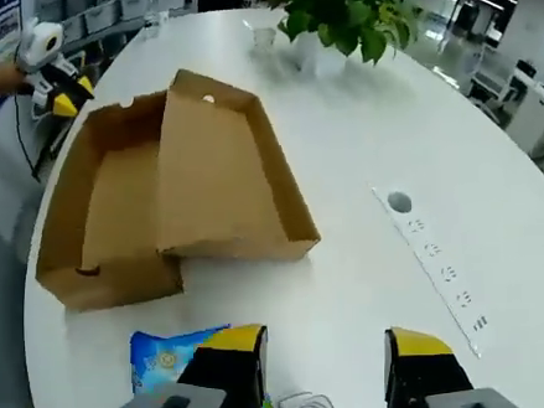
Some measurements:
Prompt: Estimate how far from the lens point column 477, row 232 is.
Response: Roughly 32.2 cm.

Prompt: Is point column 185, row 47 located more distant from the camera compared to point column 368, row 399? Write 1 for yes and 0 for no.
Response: 1

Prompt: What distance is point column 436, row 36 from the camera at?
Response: Roughly 381.1 cm.

